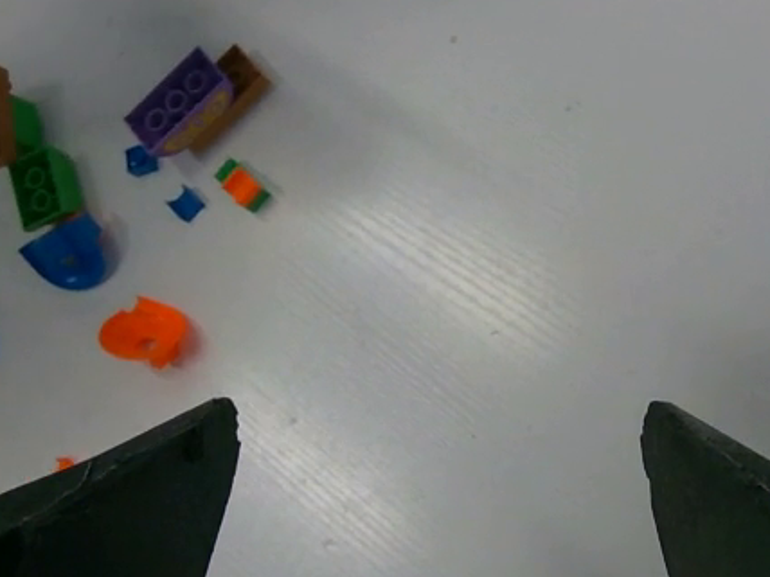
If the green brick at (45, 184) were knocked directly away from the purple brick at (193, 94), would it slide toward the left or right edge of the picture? Left
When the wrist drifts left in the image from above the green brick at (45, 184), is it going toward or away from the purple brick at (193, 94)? Away from
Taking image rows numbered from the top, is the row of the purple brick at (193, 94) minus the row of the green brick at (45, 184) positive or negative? Negative
